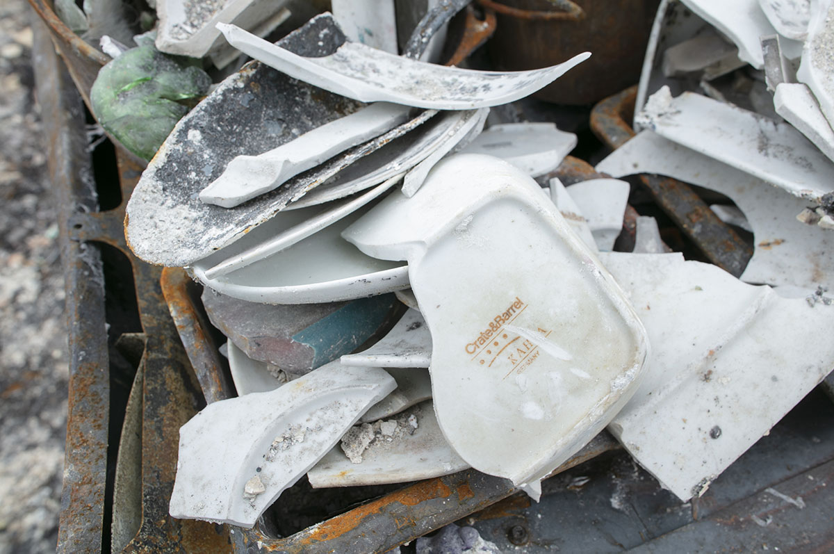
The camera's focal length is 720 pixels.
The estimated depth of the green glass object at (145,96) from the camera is 0.399 m.
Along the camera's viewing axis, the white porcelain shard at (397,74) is 0.388 m out.
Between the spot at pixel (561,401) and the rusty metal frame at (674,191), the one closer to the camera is the spot at pixel (561,401).
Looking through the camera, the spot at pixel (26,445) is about 0.517 m away.
